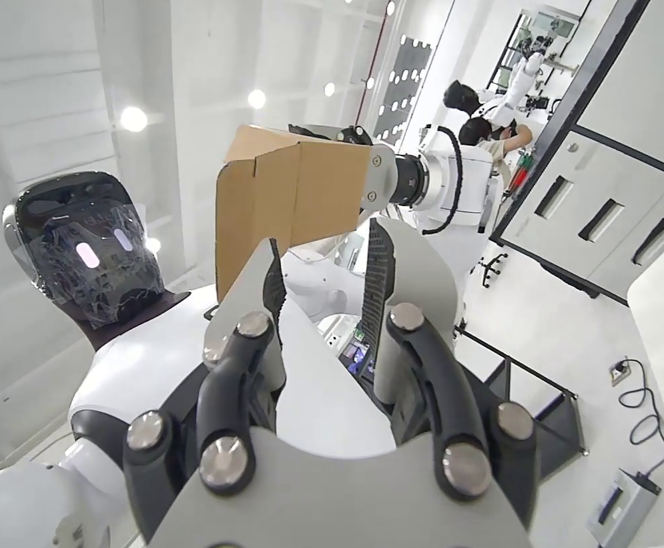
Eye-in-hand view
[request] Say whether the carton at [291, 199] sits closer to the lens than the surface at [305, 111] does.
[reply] yes
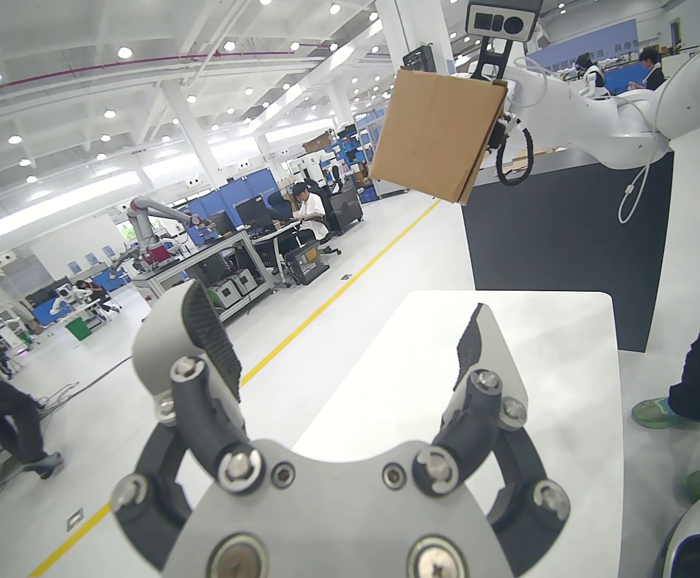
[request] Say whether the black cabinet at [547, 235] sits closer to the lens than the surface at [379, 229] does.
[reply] yes
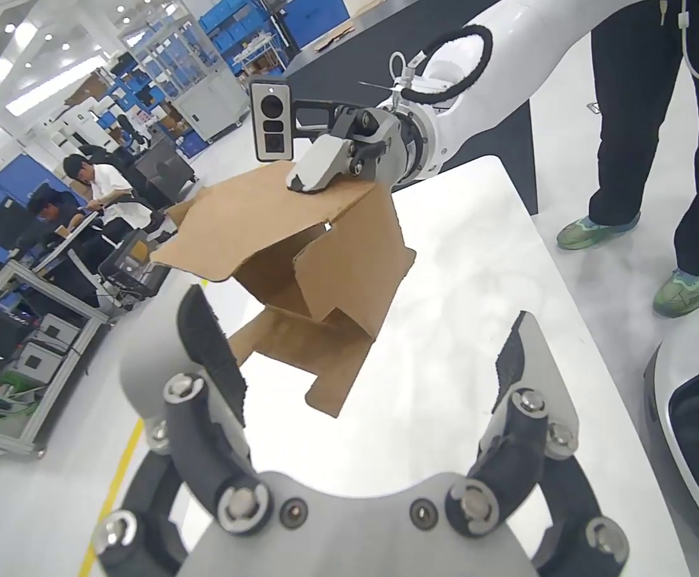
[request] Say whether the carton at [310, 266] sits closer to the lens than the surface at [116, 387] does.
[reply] yes
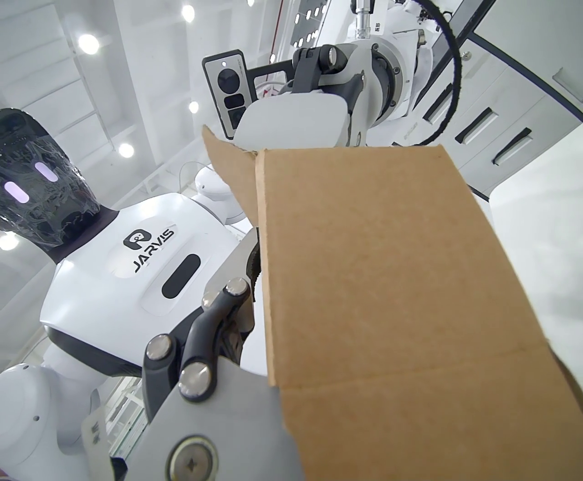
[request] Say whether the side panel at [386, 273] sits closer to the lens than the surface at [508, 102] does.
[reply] yes
